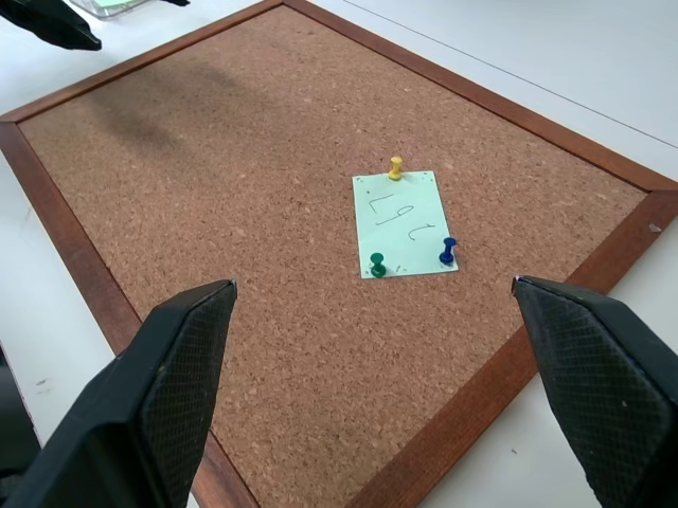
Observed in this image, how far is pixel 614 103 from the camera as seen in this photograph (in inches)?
11.93

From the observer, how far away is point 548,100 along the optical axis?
31.1 cm

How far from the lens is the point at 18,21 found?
0.260 metres

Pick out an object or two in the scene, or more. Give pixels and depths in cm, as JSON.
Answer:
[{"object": "green pin", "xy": [378, 266], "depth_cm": 21.9}, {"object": "green note", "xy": [405, 224], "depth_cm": 23.6}, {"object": "blue pin", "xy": [447, 251], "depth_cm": 22.0}, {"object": "yellow pin", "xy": [394, 165], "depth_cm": 25.4}]

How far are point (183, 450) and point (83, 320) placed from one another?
189 millimetres

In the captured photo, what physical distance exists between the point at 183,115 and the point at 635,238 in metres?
0.302

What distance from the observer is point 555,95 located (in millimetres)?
313

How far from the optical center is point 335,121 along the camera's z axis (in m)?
0.296

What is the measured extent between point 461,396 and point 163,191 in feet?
0.691

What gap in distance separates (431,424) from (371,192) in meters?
0.135

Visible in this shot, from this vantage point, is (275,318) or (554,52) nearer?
(275,318)

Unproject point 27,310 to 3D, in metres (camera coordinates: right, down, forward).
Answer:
(-0.171, 0.032, 0.232)

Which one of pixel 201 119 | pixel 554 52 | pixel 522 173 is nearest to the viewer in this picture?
pixel 522 173

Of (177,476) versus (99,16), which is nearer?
(177,476)

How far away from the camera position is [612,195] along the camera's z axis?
0.787ft

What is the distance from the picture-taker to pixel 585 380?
7.4 cm

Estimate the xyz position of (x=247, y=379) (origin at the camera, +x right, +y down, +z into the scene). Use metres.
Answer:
(-0.039, 0.057, 0.191)

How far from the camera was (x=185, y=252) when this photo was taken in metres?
0.236
